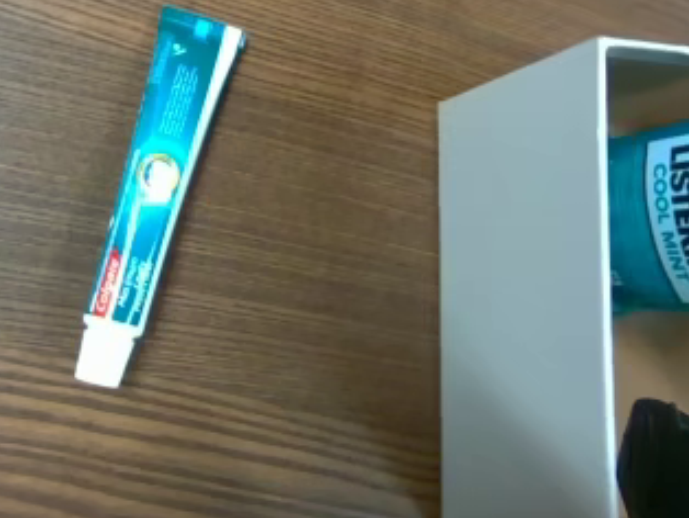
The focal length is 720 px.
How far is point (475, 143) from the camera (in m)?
0.28
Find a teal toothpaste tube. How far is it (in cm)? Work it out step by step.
Location: (200, 44)
Opposite edges: (111, 386), (205, 18)
Apparent size = sqrt((205 - 111)^2 + (386 - 18)^2) = 380 px
Real size ≈ 14.2 cm
Distance from the camera = focal length * real size / apparent size = 720 * 14.2 / 380 = 26.9 cm
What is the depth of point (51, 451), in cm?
25.4
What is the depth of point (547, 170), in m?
0.23
